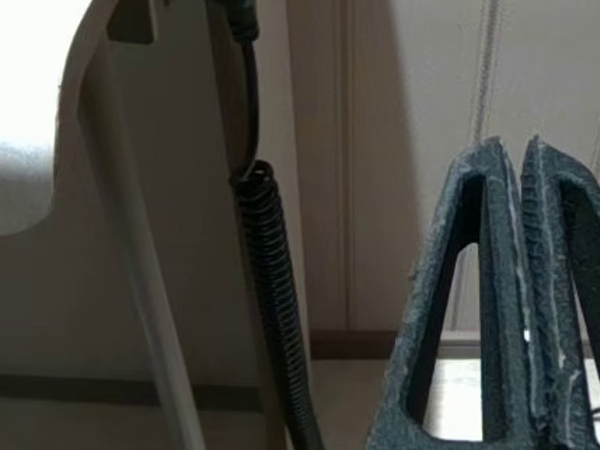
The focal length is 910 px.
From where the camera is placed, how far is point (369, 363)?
103.0 cm

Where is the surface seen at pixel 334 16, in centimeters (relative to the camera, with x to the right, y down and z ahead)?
(2.8, -16.2, 70.1)

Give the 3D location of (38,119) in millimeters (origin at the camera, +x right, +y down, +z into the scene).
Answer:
(-82, -34, 305)

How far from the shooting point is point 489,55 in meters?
0.698

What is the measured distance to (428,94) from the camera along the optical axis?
74.7cm

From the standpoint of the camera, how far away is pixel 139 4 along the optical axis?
1.344ft

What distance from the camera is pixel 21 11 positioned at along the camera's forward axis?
336 mm

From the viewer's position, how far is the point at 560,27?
2.173 feet

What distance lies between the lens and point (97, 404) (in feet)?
3.185

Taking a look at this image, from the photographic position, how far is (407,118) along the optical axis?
2.522 feet

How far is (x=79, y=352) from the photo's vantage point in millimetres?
943
